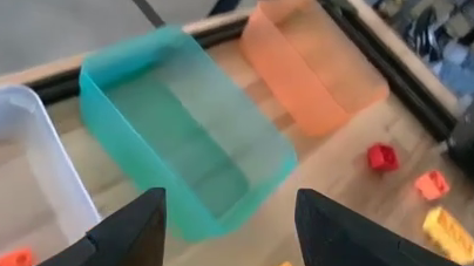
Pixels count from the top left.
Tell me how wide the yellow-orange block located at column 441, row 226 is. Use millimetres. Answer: 39 mm
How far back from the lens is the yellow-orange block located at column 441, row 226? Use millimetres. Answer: 478 mm
